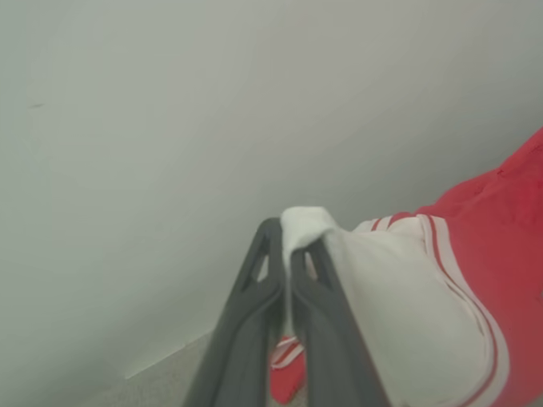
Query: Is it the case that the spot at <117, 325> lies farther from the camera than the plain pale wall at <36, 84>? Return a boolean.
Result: True
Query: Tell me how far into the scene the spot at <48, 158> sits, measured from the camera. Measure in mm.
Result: 364 mm
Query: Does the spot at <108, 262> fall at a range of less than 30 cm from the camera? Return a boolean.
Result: False
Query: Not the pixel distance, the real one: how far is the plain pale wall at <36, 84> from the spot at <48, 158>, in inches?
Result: 2.6 in
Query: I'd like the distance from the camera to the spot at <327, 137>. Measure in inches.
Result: 16.0 in
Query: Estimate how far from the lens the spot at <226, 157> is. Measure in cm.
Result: 39.7 cm
